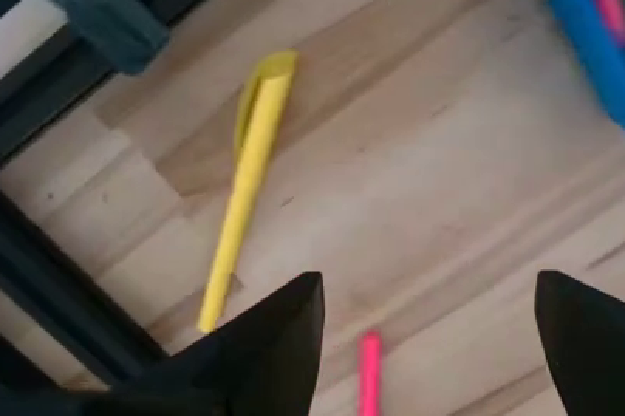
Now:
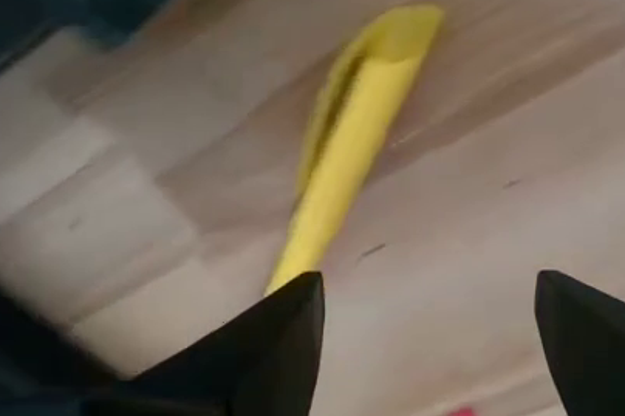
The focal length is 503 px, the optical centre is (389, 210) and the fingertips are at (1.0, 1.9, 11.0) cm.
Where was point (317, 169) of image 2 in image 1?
[243, 151]
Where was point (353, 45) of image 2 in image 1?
[254, 73]
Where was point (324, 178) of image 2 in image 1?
[246, 157]
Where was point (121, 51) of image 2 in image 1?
[136, 92]
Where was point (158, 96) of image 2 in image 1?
[155, 115]
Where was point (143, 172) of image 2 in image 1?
[146, 161]
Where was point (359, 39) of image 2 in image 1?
[256, 70]
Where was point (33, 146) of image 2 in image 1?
[86, 148]
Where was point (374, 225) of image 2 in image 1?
[283, 184]
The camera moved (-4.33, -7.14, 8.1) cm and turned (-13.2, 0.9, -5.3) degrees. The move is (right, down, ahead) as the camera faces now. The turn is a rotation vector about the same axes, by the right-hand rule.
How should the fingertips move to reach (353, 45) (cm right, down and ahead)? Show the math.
In image 1: (254, 73)
Lens distortion: small
With the camera's turn undone = (254, 73) rotated by (13.2, -0.9, 5.3) degrees = (252, -77)
Parallax in y = -77 - 45 = -122 px
Pixels from centre = -77 - 210 = -287 px
Depth = (focal length * move down - pixels from centre * move ahead) / parallax = (503 * (-7.14) - (-287) * 8.1) / (-122) = (-3591.42 - (-2324.7)) / (-122) = -1266.72 / (-122) = 10.4 cm
Right of the camera = (x - centre x) * depth / focal length = (353 - 389) * 10.4 / 503 = -0.7 cm
Down from the camera = (y - centre y) * depth / focal length = (45 - 210) * 10.4 / 503 = -3.4 cm
From the fingertips = (right, down, depth) - fingertips = (-0.7, -3.4, 10.4) - (1.0, 1.9, 11.0) = (-1.7, -5.3, -0.6) cm
Between the fingers? no
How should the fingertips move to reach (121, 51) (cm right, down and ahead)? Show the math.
In image 1: (136, 92)
Lens distortion: small
With the camera's turn undone = (136, 92) rotated by (13.2, -0.9, 5.3) degrees = (121, -68)
Parallax in y = -68 - 51 = -119 px
Pixels from centre = -68 - 210 = -278 px
Depth = (focal length * move down - pixels from centre * move ahead) / parallax = (503 * (-7.14) - (-278) * 8.1) / (-119) = (-3591.42 - (-2251.8)) / (-119) = -1339.62 / (-119) = 11.3 cm
Right of the camera = (x - centre x) * depth / focal length = (121 - 389) * 11.3 / 503 = -6.0 cm
Down from the camera = (y - centre y) * depth / focal length = (51 - 210) * 11.3 / 503 = -3.6 cm
From the fingertips = (right, down, depth) - fingertips = (-6.0, -3.6, 11.3) - (1.0, 1.9, 11.0) = (-7.0, -5.5, 0.3) cm
Between the fingers? no
